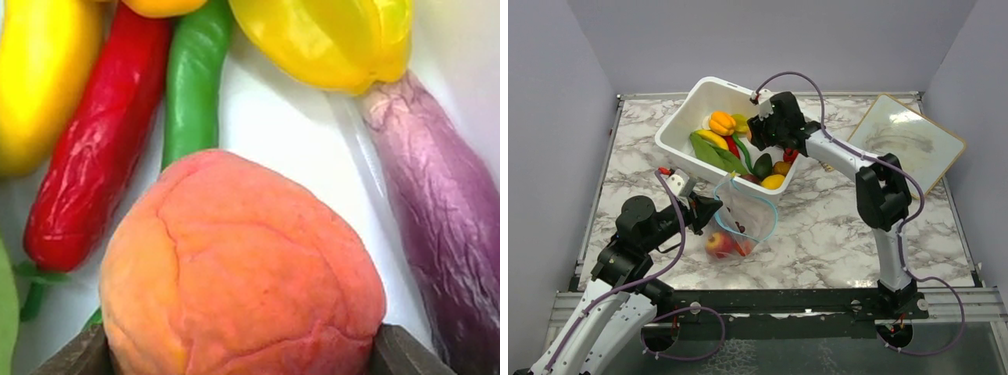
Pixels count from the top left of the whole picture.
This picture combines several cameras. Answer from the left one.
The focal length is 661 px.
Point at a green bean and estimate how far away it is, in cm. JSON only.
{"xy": [193, 78], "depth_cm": 23.9}
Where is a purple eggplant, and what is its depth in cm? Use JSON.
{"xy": [472, 252], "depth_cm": 21.6}
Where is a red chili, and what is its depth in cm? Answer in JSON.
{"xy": [99, 146], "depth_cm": 22.8}
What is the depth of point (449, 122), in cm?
23.5
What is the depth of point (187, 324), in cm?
11.9
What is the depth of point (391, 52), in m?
0.215
